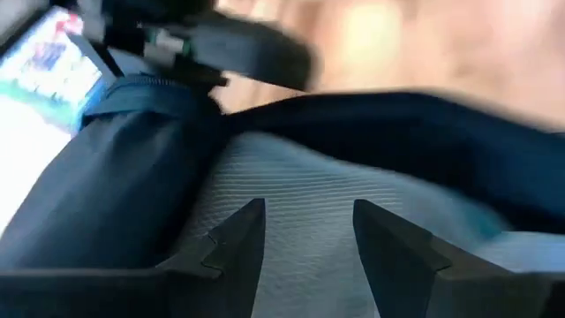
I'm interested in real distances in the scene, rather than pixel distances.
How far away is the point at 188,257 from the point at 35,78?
453 mm

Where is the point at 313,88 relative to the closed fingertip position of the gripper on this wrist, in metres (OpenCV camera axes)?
(0.019, -0.092, 0.176)

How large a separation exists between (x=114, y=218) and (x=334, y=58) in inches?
10.19

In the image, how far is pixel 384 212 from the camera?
9.1 centimetres

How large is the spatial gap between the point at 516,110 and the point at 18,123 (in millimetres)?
510

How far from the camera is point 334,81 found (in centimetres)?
28.5

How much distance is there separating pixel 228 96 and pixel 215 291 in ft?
0.88

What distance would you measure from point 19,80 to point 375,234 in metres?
0.48

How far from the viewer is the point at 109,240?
0.374 feet

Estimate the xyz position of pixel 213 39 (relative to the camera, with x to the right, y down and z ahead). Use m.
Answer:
(-0.029, -0.049, 0.114)

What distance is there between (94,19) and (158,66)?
38 millimetres

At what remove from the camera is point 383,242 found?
0.266 feet

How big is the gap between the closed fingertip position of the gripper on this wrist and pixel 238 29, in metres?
0.08

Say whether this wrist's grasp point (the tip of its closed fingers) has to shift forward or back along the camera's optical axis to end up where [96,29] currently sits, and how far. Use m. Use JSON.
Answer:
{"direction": "forward", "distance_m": 0.035}

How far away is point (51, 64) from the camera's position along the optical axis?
37.7cm

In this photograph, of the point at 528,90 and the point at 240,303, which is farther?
the point at 528,90

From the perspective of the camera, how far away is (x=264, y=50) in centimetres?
10.9

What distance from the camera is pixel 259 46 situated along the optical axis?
4.24 inches

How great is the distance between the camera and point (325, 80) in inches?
11.33

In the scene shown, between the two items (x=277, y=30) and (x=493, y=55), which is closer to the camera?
(x=277, y=30)

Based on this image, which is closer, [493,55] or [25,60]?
[493,55]

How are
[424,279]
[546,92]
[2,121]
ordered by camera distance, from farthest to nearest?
[2,121], [546,92], [424,279]

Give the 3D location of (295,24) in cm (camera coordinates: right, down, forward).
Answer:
(1.3, -16.5, 34.2)

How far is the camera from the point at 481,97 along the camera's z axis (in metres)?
0.25

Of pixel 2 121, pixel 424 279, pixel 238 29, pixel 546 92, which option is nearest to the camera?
pixel 424 279

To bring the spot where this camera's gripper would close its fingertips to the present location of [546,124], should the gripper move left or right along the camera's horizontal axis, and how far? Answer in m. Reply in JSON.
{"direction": "right", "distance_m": 0.199}

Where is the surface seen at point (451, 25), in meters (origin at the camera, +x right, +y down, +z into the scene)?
(0.180, -0.147, 0.306)
